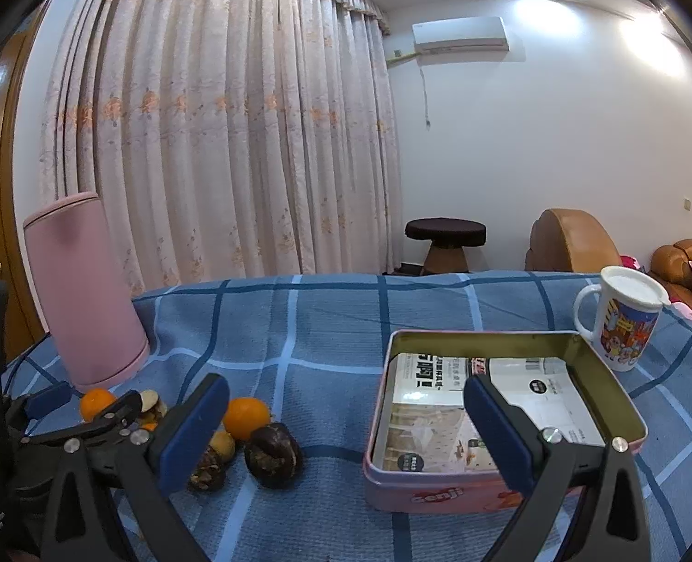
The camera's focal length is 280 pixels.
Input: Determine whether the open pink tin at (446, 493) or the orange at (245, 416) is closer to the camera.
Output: the open pink tin
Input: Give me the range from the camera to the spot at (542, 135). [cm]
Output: 164.9 cm
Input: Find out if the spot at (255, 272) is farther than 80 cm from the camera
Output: yes
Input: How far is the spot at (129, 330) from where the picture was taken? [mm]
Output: 274 mm
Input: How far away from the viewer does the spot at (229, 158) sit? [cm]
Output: 107.6 cm
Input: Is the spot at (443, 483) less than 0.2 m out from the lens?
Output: yes
